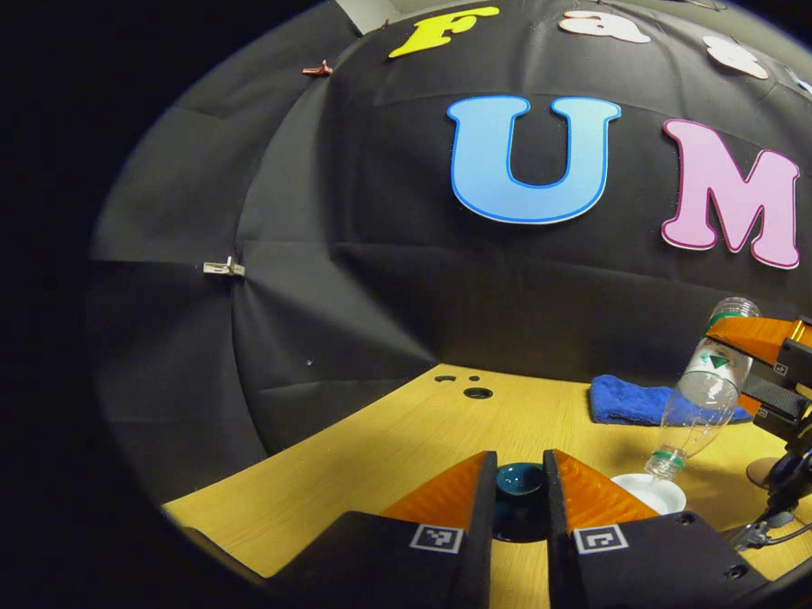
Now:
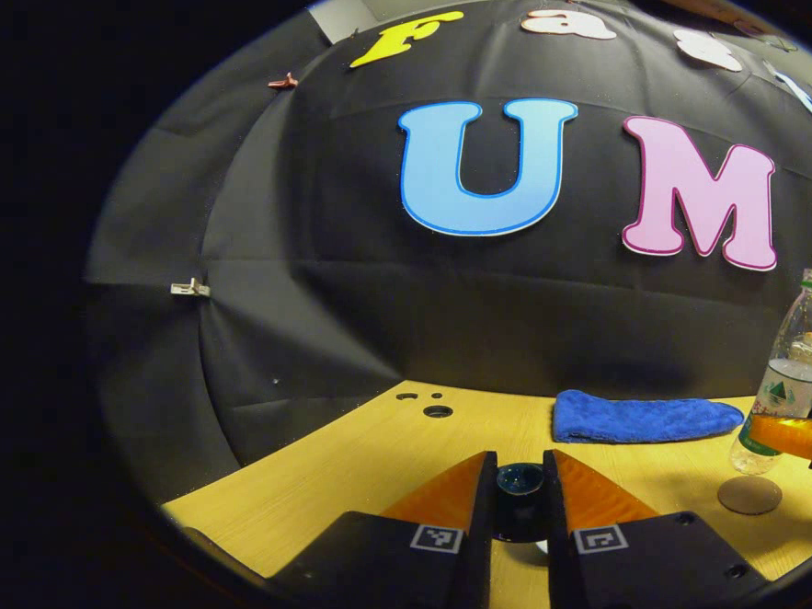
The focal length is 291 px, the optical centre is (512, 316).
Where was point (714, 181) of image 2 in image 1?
[745, 183]
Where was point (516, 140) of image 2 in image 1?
[564, 135]
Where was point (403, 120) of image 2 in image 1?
[451, 110]
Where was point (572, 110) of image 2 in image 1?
[615, 110]
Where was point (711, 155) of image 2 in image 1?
[742, 159]
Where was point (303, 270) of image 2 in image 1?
[343, 253]
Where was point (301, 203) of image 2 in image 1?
[343, 187]
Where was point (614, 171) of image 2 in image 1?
[655, 169]
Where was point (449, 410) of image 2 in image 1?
[488, 392]
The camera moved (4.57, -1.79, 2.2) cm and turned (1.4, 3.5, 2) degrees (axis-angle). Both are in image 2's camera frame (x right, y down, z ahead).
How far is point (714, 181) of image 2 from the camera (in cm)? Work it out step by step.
Match in image 1: (745, 183)
Lens distortion: too large to triangulate
Estimated depth ≈ 38.6 cm
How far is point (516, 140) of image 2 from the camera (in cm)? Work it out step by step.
Match in image 1: (564, 135)
Lens distortion: too large to triangulate
Estimated depth ≈ 41.6 cm
